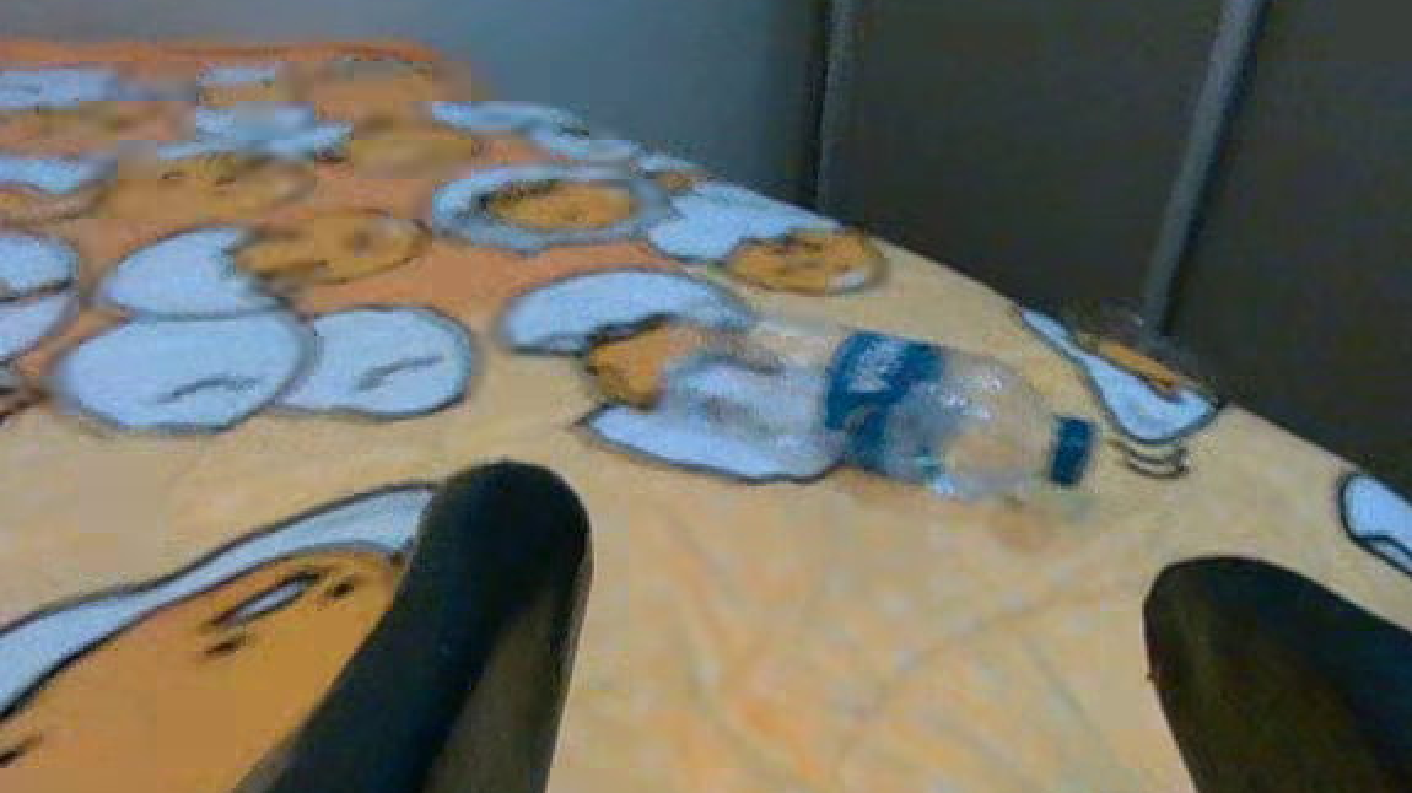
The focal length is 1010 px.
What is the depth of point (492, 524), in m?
0.091
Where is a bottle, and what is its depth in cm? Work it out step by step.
Position in the image: (919, 413)
Opposite edges: (862, 467), (901, 340)
Size in the image = sqrt((901 - 862)^2 + (467 - 340)^2) = 133 px
Real size ≈ 5.8 cm
Depth = focal length * real size / size in the image = 1010 * 5.8 / 133 = 44.0 cm
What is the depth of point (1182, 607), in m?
0.098
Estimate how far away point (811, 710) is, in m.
0.329
